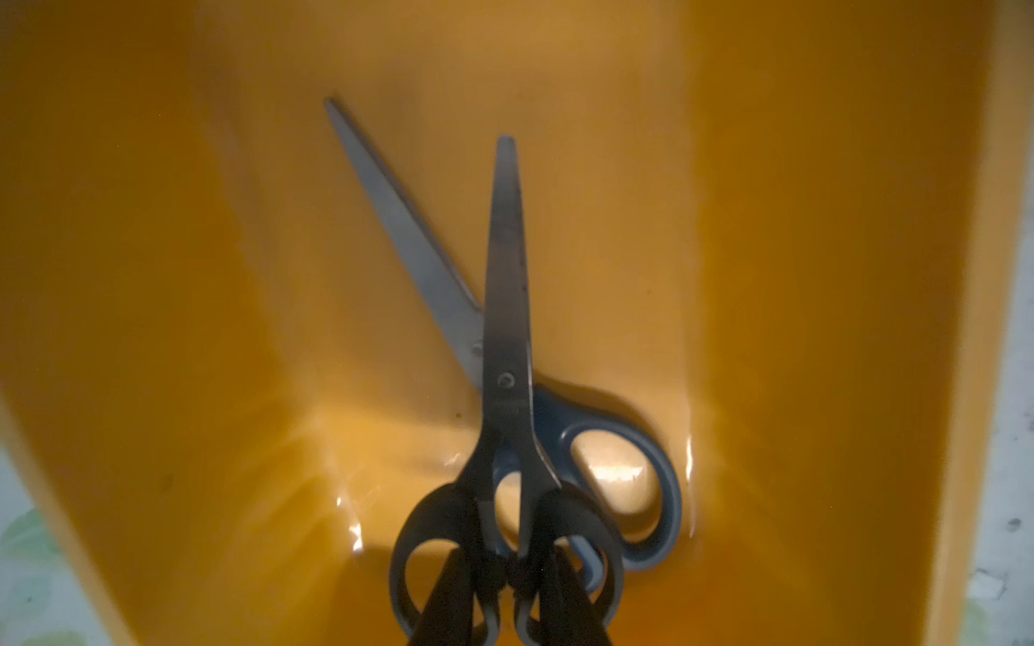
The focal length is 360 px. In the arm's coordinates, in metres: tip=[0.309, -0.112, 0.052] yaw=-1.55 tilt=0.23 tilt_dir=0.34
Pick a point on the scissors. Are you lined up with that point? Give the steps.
Scissors: pixel (565, 420)
Where the gripper would land: (507, 544)
Error right in the picture ≈ 0.017 m
Error up in the picture ≈ 0.018 m
Picture right, in the arm's axes = (cos(yaw), sin(yaw)) = (cos(-1.55), sin(-1.55)) = (0.021, -1.000)
Picture up, in the arm's axes = (-sin(yaw), cos(yaw)) = (1.000, 0.021)
Move = error right × picture right + error up × picture up = 0.017 × (0.021, -1.000) + 0.018 × (1.000, 0.021) = (0.018, -0.017) m
Goal = tip + move = (0.309, -0.112) + (0.018, -0.017) = (0.327, -0.129) m
Distance to move = √(0.018² + (-0.017)²) = 0.025 m
Lined up (within 0.02 m)? 0.025 ≥ 0.02, so no
